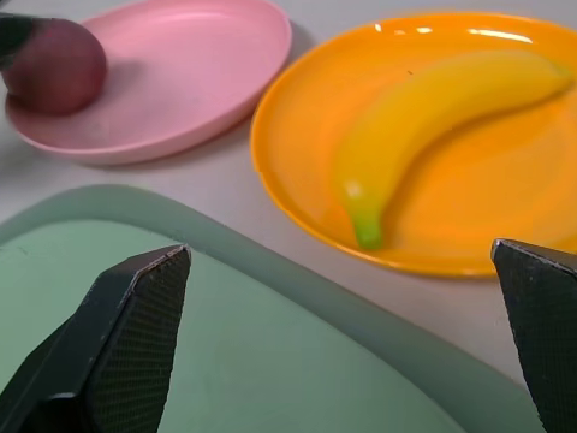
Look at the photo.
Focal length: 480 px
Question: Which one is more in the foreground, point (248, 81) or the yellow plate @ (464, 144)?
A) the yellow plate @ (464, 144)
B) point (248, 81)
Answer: A) the yellow plate @ (464, 144)

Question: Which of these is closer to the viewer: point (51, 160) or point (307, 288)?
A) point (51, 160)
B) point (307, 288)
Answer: B) point (307, 288)

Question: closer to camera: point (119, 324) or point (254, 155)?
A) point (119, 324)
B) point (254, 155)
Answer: A) point (119, 324)

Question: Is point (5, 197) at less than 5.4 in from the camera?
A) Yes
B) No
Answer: B) No

